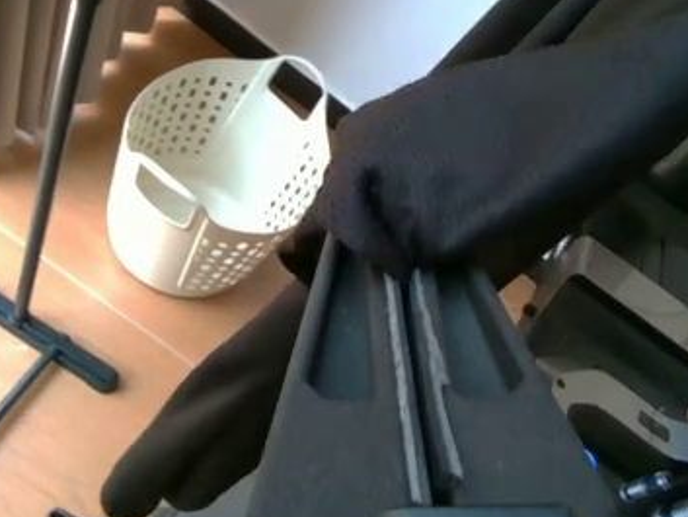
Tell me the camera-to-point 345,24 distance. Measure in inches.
about 63.9 inches
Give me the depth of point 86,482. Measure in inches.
about 42.2 inches
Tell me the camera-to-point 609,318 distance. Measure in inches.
about 20.6 inches
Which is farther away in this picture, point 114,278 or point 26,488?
point 114,278
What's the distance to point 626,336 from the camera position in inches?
about 20.5 inches
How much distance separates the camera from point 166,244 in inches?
about 44.5 inches
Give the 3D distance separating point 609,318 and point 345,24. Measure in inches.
about 51.2 inches
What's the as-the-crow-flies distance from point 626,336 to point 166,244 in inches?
about 32.5 inches
